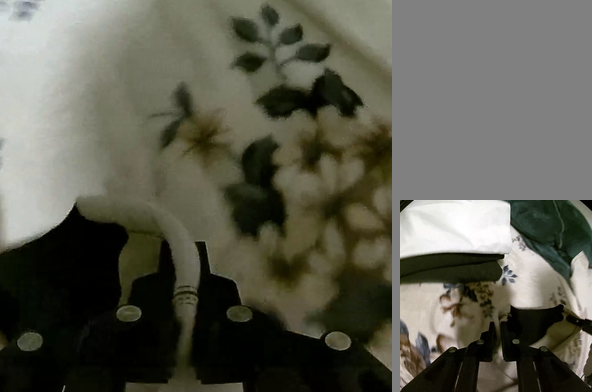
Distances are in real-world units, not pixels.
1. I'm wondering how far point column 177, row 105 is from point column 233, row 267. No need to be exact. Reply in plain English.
4 inches or so.
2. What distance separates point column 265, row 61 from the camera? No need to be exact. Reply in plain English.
Around 7 inches.
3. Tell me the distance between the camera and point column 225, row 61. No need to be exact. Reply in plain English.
Approximately 7 inches.
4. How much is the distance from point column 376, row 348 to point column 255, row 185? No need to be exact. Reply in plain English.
approx 5 inches
